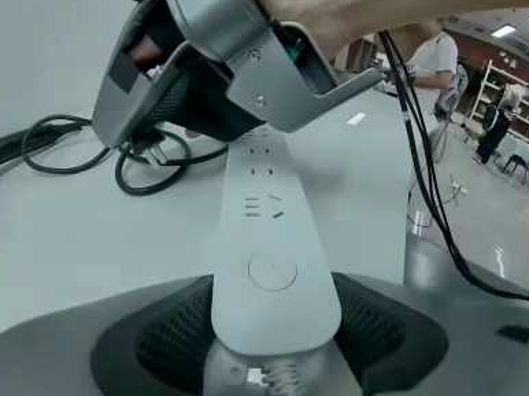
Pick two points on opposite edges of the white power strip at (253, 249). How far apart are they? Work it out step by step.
Real span ~ 5.1 cm
Edge pixels: (215, 260), (317, 232)
Span in the image = sqrt((317 - 215)**2 + (260 - 232)**2) = 106 px
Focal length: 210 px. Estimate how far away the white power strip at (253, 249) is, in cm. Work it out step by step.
Depth = focal length * real span / span in the image = 210 * 5.1 / 106 = 10.1 cm
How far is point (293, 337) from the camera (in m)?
0.062
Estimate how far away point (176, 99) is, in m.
0.132
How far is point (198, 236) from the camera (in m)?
0.134
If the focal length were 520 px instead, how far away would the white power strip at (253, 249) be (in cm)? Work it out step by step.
Depth = focal length * real span / span in the image = 520 * 5.1 / 106 = 25.0 cm
